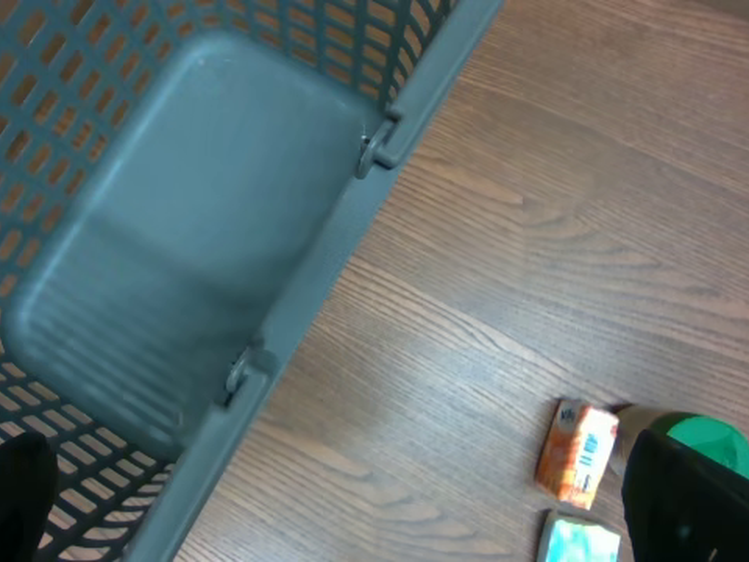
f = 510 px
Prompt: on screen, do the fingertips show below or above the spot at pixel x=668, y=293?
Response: In the camera image, the fingertips are below the spot at pixel x=668, y=293.

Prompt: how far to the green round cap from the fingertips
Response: Around 37.4 cm, I'd say.

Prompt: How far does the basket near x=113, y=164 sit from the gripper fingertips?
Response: About 44.0 cm.

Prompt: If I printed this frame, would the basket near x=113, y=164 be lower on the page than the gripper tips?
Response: No.

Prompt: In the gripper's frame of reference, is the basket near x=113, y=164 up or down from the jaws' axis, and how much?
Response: It's 3.5 cm down.

